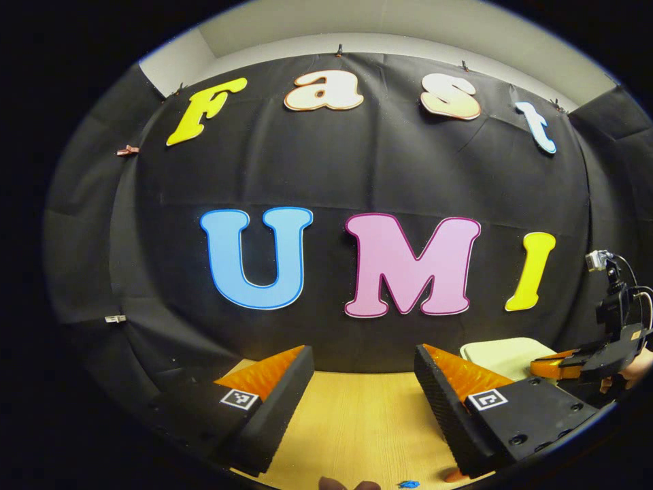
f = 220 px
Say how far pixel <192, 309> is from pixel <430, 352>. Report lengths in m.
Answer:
0.736 metres.
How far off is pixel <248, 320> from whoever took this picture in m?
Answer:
0.584 metres.
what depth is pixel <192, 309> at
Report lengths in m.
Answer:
0.605 metres.
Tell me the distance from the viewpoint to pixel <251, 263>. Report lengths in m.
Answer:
0.540 metres.
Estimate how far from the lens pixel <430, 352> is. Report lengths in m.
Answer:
0.112 metres.
